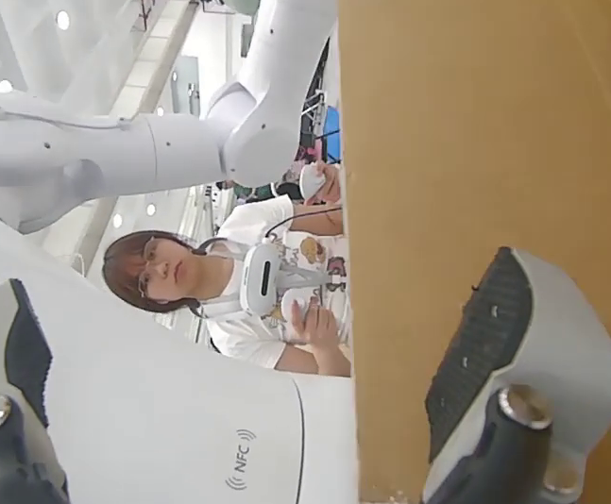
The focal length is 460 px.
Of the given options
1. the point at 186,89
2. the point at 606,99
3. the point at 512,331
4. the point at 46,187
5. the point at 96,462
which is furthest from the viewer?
the point at 186,89

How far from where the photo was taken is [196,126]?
1.708ft

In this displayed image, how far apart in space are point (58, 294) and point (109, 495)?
13.2 centimetres

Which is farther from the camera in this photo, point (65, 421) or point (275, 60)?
point (275, 60)

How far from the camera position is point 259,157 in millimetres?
548

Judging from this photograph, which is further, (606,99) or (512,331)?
(606,99)

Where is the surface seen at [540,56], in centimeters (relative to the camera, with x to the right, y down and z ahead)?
(9.1, -7.7, 18.3)

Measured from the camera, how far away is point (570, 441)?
0.269ft

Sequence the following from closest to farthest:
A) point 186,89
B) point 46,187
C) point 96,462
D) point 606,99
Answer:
point 606,99, point 96,462, point 46,187, point 186,89

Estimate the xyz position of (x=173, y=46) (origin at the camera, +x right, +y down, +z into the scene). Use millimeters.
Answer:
(-1876, -2857, 6143)

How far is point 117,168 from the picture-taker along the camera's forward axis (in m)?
0.469

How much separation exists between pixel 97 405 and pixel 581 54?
0.295 m

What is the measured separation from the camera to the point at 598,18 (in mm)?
180

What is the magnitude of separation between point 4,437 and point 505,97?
195 mm

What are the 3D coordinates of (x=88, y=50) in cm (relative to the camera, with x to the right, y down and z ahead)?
(-294.6, -271.2, 578.9)

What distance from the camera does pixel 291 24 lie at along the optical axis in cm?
46.1

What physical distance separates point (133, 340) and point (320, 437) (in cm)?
14.6

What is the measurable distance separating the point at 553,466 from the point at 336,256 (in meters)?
0.922

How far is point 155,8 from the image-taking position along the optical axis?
6392 millimetres

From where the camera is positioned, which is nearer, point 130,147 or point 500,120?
point 500,120

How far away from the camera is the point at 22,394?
0.281 feet

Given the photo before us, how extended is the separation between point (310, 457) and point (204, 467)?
7.2cm

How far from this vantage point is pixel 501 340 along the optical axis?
0.087 meters
